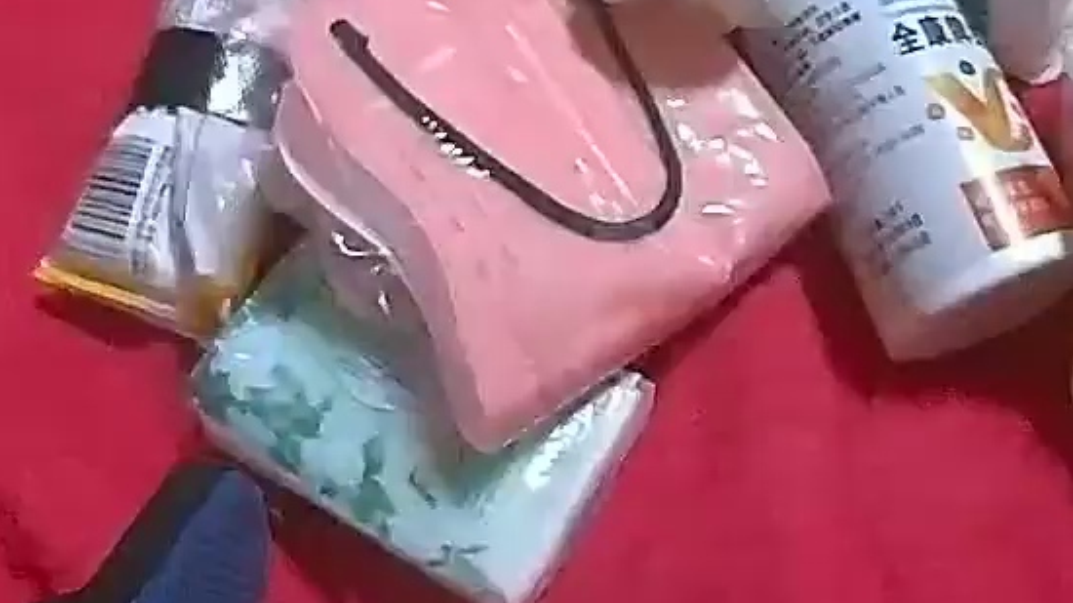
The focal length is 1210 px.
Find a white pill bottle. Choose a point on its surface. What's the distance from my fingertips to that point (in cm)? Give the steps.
Where the fingertips would meet: at (714, 456), depth ≈ 13.1 cm
White pill bottle: at (958, 229), depth ≈ 23.3 cm
Ahead = object depth − fingertip depth = 23.3 − 13.1 = 10.2 cm
Right of the fingertips ≈ 4.8 cm
Down from the fingertips ≈ -1.8 cm
Straight-line distance = √(ahead² + right² + down²) = √(10.2² + 4.8² + (-1.8)²) = 11.4 cm
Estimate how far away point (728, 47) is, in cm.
25.7
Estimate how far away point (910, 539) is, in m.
0.23
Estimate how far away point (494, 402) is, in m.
0.20
